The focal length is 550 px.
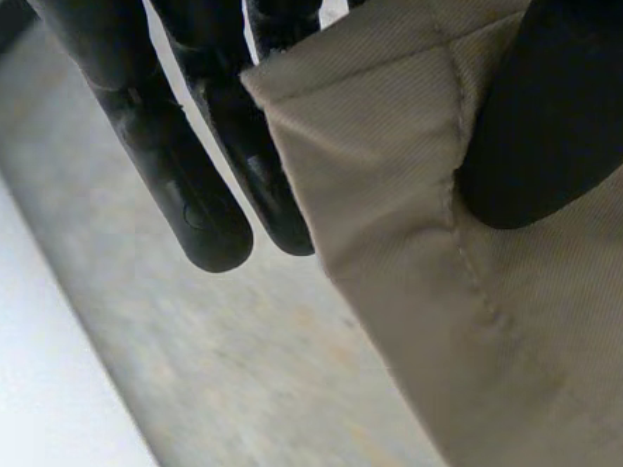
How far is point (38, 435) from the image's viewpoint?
0.628m

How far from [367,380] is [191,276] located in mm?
289

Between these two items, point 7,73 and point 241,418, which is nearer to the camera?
point 241,418

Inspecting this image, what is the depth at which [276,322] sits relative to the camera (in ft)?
2.162

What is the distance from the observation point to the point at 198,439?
2.200 ft

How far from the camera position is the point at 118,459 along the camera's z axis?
674 mm

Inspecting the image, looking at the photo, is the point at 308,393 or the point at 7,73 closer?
the point at 308,393

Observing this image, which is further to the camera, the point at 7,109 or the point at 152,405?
the point at 7,109

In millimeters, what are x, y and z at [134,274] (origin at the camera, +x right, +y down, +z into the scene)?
(-246, 59, 793)

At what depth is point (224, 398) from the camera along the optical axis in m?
0.667

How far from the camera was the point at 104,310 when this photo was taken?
2.634ft

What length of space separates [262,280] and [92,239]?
316mm

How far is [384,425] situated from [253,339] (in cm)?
19.5

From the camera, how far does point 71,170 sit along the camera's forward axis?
2.979ft

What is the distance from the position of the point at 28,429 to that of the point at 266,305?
0.292m

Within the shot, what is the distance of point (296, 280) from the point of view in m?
0.660

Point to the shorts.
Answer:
[615,383]

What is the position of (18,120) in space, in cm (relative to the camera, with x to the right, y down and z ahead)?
(-50.0, -19.3, 100.2)
